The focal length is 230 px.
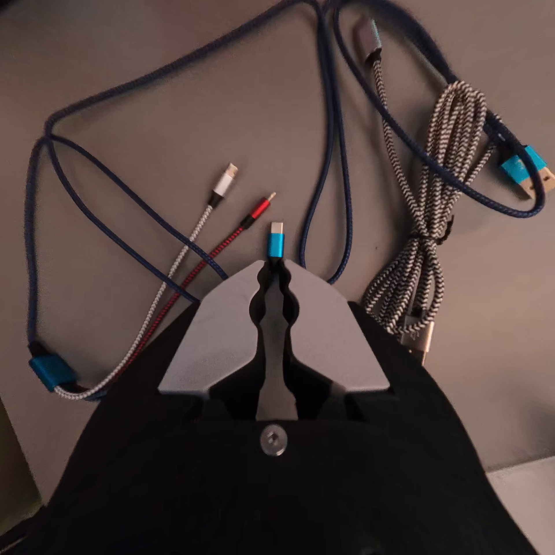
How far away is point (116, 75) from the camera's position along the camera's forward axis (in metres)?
0.16

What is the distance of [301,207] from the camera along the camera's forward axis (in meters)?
0.15

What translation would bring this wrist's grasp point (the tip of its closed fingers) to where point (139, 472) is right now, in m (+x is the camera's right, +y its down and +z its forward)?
(-0.026, 0.045, -0.100)

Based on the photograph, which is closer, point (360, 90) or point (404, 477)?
point (404, 477)

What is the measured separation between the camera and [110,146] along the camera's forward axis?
0.528 ft

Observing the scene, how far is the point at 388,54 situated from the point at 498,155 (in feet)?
0.29

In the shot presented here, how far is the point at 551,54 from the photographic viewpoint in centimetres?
13.1

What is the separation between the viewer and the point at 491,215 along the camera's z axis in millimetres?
135

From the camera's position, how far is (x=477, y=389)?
0.14 metres

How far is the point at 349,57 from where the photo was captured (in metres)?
0.14

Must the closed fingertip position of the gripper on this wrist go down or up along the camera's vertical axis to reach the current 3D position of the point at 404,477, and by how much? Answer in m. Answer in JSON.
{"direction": "down", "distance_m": 0.045}

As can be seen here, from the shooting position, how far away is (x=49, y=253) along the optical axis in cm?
16.6

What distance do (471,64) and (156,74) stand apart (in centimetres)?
19.4

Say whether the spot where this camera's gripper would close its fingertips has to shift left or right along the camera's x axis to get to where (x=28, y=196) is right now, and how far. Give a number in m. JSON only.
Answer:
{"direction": "left", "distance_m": 0.174}

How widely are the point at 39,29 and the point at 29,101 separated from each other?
51 millimetres

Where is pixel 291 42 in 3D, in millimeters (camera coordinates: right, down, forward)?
(9, -148, 147)

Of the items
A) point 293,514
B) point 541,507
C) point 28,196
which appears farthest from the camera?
point 28,196

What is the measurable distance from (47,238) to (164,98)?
5.04 inches

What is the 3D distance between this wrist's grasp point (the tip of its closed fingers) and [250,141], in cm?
8.2

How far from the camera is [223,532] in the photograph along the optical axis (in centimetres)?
3.9

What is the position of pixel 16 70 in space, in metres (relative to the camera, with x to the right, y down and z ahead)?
(-0.189, -0.150, 0.169)

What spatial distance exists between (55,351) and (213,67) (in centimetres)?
22.3

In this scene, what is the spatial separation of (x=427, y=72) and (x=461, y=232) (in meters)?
0.10

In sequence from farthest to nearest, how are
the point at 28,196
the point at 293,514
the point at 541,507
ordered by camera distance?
1. the point at 28,196
2. the point at 541,507
3. the point at 293,514

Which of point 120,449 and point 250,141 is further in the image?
point 250,141

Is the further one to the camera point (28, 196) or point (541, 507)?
point (28, 196)

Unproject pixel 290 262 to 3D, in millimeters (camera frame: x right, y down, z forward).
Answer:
(7, -8, 124)
